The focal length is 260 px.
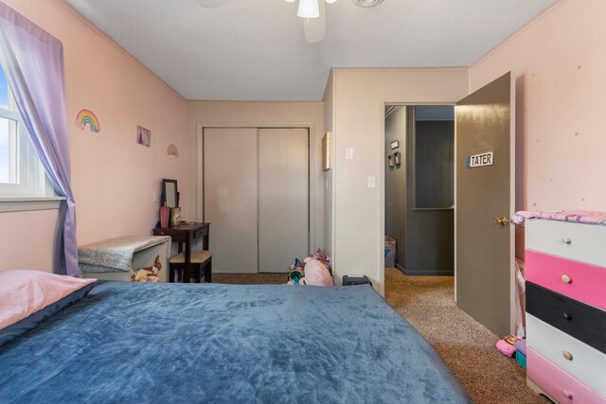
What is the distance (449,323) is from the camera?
225cm

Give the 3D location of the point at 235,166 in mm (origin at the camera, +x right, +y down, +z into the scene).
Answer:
(-927, -493, 3547)

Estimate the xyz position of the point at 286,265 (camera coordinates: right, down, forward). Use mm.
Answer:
(-230, 879, 3590)

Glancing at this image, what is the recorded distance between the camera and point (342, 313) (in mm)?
1110

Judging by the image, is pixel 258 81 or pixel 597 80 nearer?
pixel 597 80

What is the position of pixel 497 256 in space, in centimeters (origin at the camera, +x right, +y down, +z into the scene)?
(152, 43, 202)

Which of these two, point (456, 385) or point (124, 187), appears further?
point (124, 187)

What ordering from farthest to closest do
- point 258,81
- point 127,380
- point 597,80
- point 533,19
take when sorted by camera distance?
point 258,81 > point 533,19 > point 597,80 > point 127,380

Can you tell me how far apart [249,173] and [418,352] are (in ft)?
10.1

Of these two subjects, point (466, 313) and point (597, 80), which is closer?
point (597, 80)

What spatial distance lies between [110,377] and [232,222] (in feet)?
9.48

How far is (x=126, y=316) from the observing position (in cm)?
106

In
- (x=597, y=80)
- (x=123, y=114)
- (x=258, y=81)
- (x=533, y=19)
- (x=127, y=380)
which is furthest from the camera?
(x=258, y=81)

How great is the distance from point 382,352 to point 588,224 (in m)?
1.21

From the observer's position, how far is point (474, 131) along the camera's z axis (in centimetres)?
225

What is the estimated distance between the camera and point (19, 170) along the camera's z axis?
149 centimetres

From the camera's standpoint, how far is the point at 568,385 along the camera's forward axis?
4.20 ft

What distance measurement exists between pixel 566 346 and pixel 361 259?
150 centimetres

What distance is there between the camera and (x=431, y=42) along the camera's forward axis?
6.91 feet

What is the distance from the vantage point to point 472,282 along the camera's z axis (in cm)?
233

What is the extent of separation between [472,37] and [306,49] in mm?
1314

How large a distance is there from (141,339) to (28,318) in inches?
16.8

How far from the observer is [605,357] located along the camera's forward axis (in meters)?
1.13
